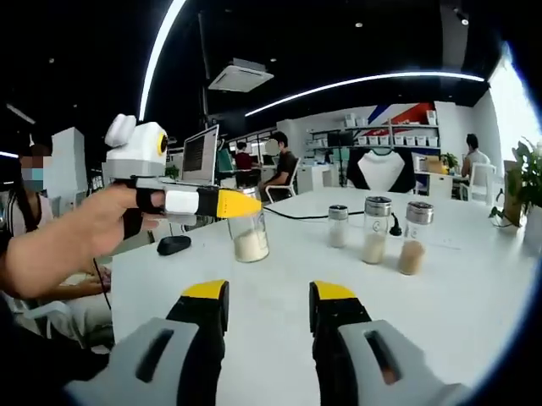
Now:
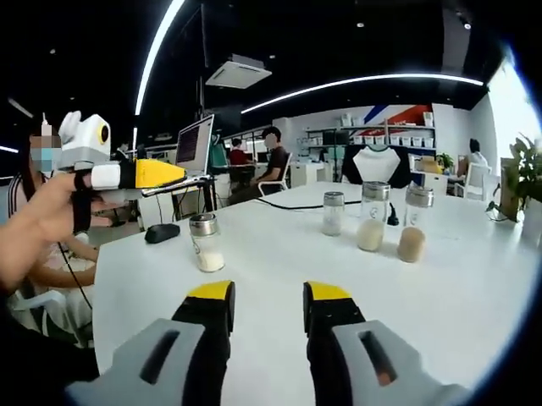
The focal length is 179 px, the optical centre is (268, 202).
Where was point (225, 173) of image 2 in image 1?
[231, 177]
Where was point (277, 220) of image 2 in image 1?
[284, 230]
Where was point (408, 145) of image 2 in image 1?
[413, 144]
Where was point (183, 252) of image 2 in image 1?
[195, 264]
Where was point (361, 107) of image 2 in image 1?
[364, 107]
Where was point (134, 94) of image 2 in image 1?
[137, 99]
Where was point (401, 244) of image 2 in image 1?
[402, 257]
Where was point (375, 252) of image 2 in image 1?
[377, 265]
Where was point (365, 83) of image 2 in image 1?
[367, 83]
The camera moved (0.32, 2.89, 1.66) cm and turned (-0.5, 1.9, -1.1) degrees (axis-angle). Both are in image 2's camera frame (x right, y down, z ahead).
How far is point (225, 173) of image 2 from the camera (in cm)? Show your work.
Match in image 1: (231, 177)
Lens distortion: small
Corrected for the turn = (231, 177) rotated by (0.5, -1.9, 1.1) degrees = (225, 174)
Disparity in y = 174 - 173 = 1 px, too small to triangulate
Depth: about 206.6 cm
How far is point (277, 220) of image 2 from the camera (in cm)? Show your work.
Match in image 1: (284, 230)
Lens distortion: small
Corrected for the turn = (284, 230) rotated by (0.5, -1.9, 1.1) degrees = (277, 229)
Disparity in y = 229 - 220 = 9 px, too small to triangulate
Depth: about 50.1 cm
